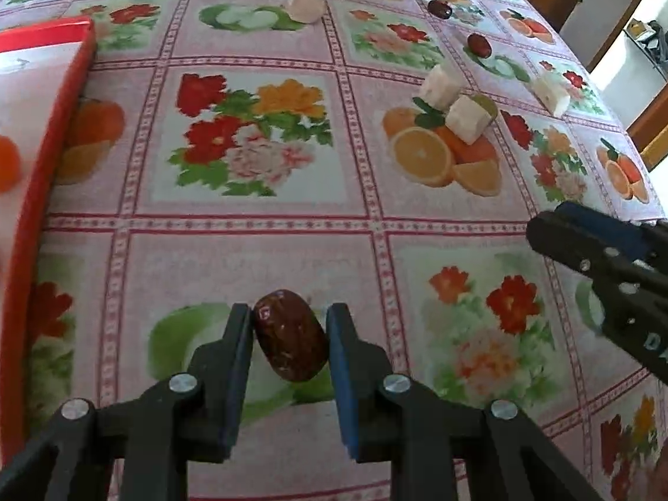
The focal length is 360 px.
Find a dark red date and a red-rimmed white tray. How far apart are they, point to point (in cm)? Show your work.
Dark red date: at (294, 342), depth ~ 10.9 cm
Red-rimmed white tray: at (14, 83), depth ~ 18.9 cm
Offset across the image ~ 24.1 cm
Depth offset = 18.9 - 10.9 = 8.0 cm
Distance = sqrt(offset across the image**2 + depth offset**2) = sqrt(24.1**2 + 8.0**2) = 25.4 cm
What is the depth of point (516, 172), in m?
0.218
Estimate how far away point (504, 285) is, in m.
0.171
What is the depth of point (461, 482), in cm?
10.9
